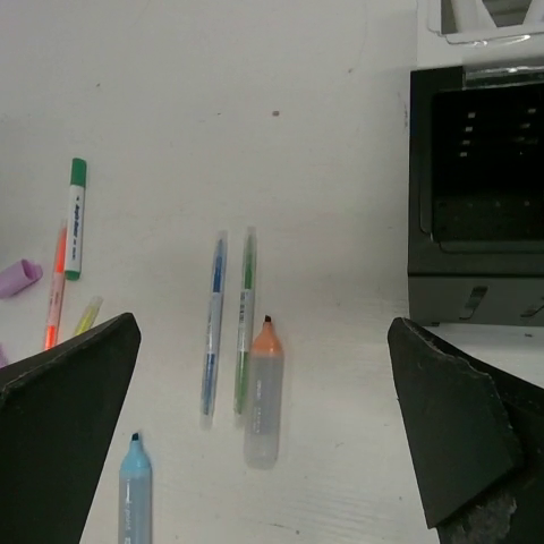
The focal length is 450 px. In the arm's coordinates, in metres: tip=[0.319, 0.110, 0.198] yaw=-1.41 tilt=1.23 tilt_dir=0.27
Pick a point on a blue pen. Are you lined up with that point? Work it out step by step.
Blue pen: pixel (136, 470)
Going straight down, the gripper lands at: (348, 381)
Gap right in the image ≈ -0.160 m
Gap up in the image ≈ -0.063 m
Image right, in the arm's axes = (cos(yaw), sin(yaw)) = (cos(-1.41), sin(-1.41)) = (0.160, -0.987)
Image up, in the arm's axes = (-sin(yaw), cos(yaw)) = (0.987, 0.160)
Move = gap right × image right + gap up × image up = -0.160 × (0.160, -0.987) + (-0.063) × (0.987, 0.160) = (-0.088, 0.148) m
Target = tip + move = (0.319, 0.110) + (-0.088, 0.148) = (0.231, 0.258) m
Distance to move = √((-0.088)² + 0.148²) = 0.172 m
Lined up (within 0.02 m)? 0.172 ≥ 0.02, so no
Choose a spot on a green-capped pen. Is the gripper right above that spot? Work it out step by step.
Green-capped pen: pixel (249, 248)
Going straight down, the gripper lands at: (348, 381)
Gap right in the image ≈ -0.075 m
Gap up in the image ≈ 0.106 m
Image right, in the arm's axes = (cos(yaw), sin(yaw)) = (cos(-1.41), sin(-1.41)) = (0.160, -0.987)
Image up, in the arm's axes = (-sin(yaw), cos(yaw)) = (0.987, 0.160)
Move = gap right × image right + gap up × image up = -0.075 × (0.160, -0.987) + 0.106 × (0.987, 0.160) = (0.093, 0.091) m
Target = tip + move = (0.319, 0.110) + (0.093, 0.091) = (0.412, 0.201) m
Distance to move = √(0.093² + 0.091²) = 0.130 m
Lined up (within 0.02 m)? 0.130 ≥ 0.02, so no
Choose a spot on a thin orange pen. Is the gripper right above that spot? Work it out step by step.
Thin orange pen: pixel (58, 272)
Going straight down, the gripper lands at: (348, 381)
Gap right in the image ≈ -0.263 m
Gap up in the image ≈ 0.103 m
Image right, in the arm's axes = (cos(yaw), sin(yaw)) = (cos(-1.41), sin(-1.41)) = (0.160, -0.987)
Image up, in the arm's axes = (-sin(yaw), cos(yaw)) = (0.987, 0.160)
Move = gap right × image right + gap up × image up = -0.263 × (0.160, -0.987) + 0.103 × (0.987, 0.160) = (0.060, 0.276) m
Target = tip + move = (0.319, 0.110) + (0.060, 0.276) = (0.379, 0.386) m
Distance to move = √(0.060² + 0.276²) = 0.282 m
Lined up (within 0.02 m)? 0.282 ≥ 0.02, so no
